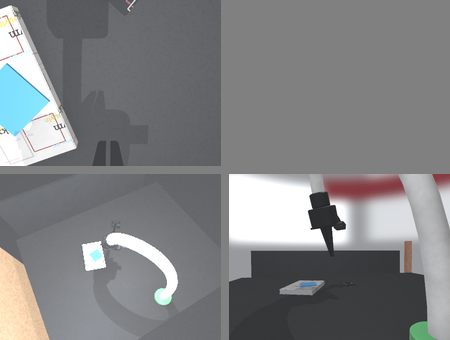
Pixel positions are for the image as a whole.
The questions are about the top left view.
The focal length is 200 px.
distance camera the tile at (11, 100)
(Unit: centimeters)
22.6 cm
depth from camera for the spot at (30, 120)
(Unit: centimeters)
23.2 cm
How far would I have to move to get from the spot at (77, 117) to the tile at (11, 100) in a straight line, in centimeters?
7.9 cm
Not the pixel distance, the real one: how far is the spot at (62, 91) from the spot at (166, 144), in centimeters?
15.7 cm
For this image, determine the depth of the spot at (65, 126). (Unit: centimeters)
23.9 cm
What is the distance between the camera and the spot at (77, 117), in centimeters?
25.5 cm
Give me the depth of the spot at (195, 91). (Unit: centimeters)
25.2 cm
